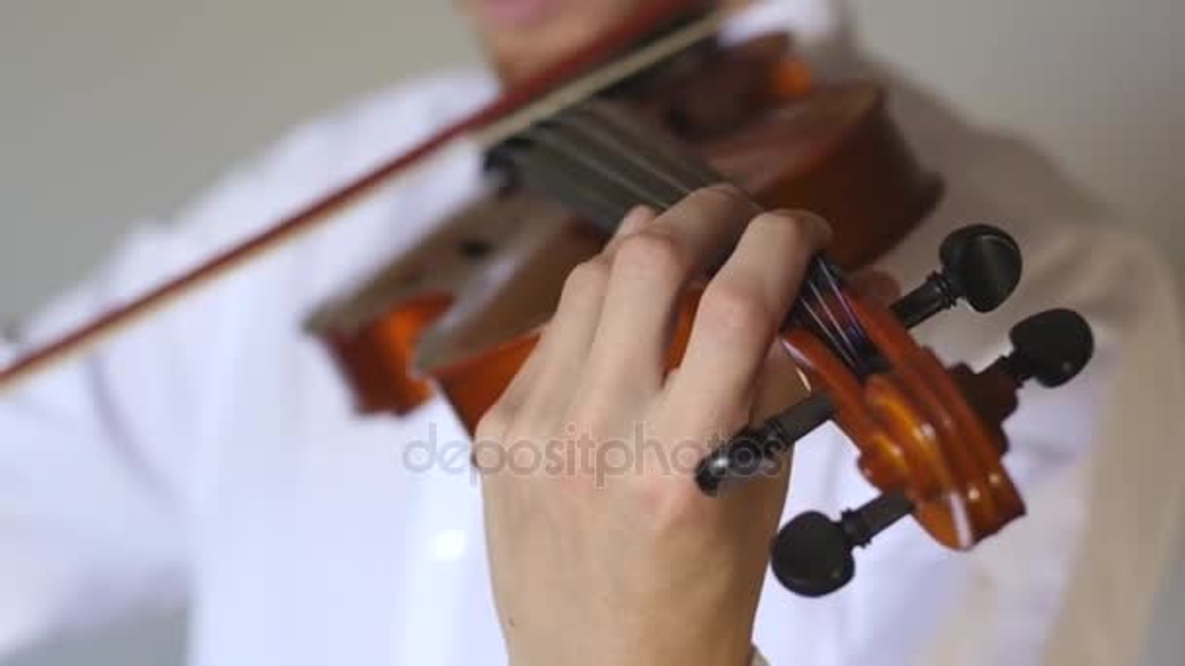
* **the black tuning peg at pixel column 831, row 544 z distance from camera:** 539mm
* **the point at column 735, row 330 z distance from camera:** 549mm
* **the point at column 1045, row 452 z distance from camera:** 753mm
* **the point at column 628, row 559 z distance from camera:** 574mm
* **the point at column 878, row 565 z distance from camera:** 730mm
